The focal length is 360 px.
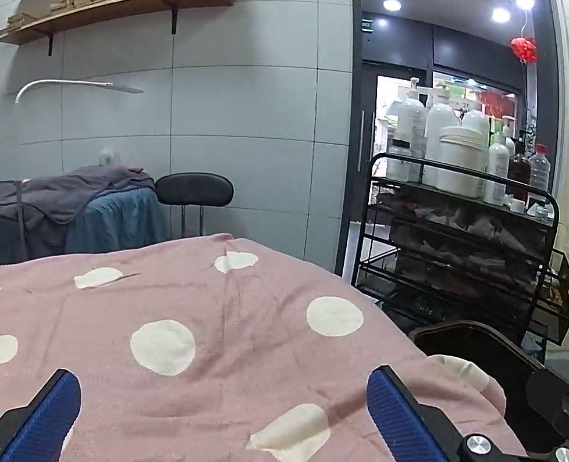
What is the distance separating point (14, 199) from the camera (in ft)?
2.690

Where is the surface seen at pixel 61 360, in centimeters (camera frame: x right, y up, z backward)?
(-21.2, -12.2, -27.8)

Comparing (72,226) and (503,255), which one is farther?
(72,226)

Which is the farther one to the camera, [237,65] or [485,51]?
[485,51]

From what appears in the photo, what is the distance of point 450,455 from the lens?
66 millimetres

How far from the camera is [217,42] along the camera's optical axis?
1308mm

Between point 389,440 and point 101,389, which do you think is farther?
point 101,389

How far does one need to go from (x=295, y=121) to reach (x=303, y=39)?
34.6 cm

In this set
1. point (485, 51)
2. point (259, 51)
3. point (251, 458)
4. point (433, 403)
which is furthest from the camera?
point (485, 51)

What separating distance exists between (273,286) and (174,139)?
3.853 feet

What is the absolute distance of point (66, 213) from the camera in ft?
2.762

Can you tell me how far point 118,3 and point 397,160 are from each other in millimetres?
1235

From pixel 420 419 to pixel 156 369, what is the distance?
0.937 ft

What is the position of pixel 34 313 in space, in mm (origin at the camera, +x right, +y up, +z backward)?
(-301, -95, -347)

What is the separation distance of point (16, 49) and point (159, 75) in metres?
0.935

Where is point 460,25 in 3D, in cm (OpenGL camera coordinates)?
(230.4, 259.8, -354.9)

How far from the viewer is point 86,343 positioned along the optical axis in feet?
1.012

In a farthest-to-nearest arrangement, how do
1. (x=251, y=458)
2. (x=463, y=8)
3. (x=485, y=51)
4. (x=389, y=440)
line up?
1. (x=485, y=51)
2. (x=463, y=8)
3. (x=251, y=458)
4. (x=389, y=440)

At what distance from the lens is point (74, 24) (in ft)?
4.122

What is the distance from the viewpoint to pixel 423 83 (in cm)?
407.6

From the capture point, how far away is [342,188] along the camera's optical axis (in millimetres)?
1423

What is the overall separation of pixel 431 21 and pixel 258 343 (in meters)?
4.806

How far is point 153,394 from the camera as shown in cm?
27.2
